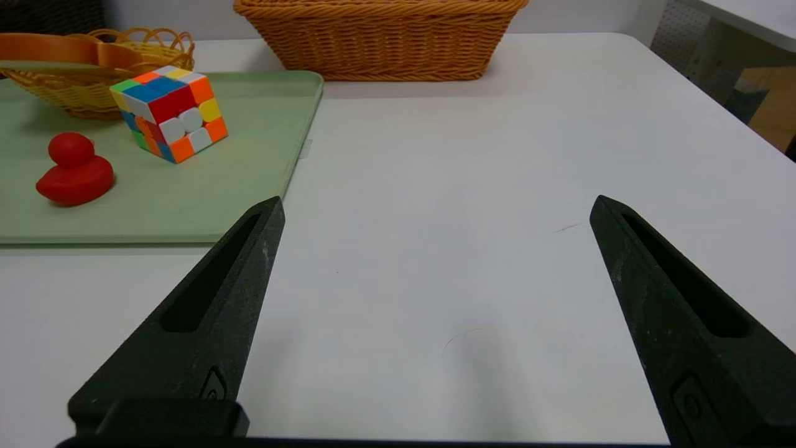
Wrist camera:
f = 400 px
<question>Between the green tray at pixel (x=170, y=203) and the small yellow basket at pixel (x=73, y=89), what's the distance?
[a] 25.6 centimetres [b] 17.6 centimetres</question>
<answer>[b]</answer>
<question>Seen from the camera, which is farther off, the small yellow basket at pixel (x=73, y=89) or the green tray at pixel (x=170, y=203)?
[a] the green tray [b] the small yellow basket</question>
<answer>[b]</answer>
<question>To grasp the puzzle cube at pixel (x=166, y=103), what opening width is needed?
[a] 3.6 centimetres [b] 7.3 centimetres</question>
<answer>[b]</answer>
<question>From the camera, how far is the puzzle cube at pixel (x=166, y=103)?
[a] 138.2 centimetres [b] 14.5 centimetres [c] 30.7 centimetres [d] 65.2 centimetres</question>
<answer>[c]</answer>
